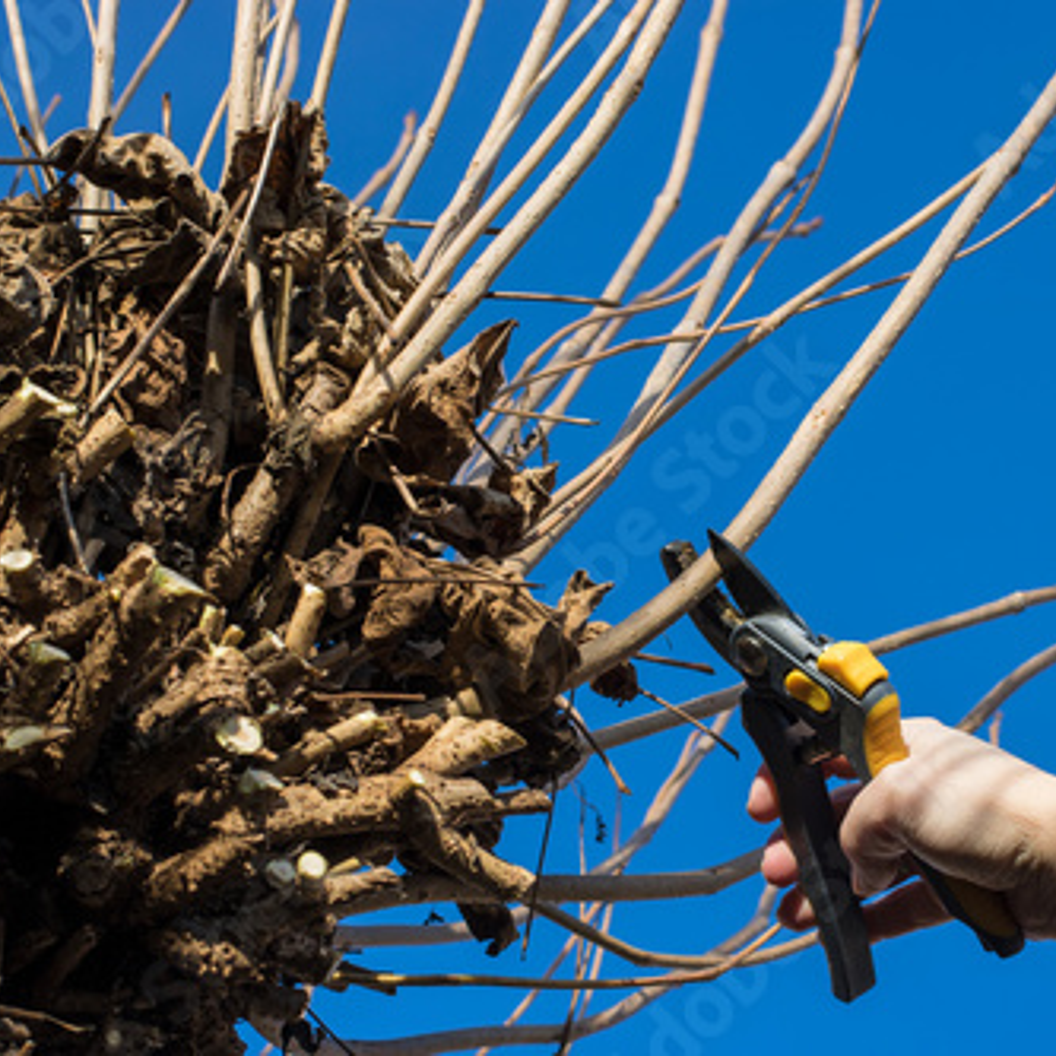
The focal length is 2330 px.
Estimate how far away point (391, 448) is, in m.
0.92
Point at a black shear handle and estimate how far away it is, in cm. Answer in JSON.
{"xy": [816, 848], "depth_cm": 92.7}
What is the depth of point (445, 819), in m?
0.83
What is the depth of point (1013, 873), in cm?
84.6
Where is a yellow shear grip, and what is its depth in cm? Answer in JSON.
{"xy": [880, 711], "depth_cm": 87.3}
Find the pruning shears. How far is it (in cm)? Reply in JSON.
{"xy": [813, 730], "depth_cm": 91.5}
